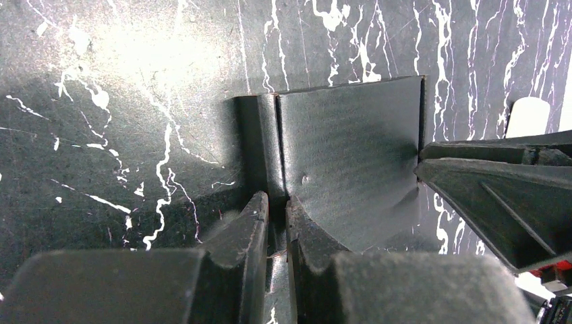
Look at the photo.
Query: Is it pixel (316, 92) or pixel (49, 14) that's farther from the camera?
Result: The more distant is pixel (316, 92).
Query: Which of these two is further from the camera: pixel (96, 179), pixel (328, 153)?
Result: Pixel (328, 153) is further.
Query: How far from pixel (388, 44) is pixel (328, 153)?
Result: Best guess: 10.8 centimetres.
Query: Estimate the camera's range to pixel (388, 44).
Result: 21.0 centimetres, roughly.
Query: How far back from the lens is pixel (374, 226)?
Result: Looks like 19.5 centimetres.
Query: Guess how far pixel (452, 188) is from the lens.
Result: 17.6 centimetres from the camera.
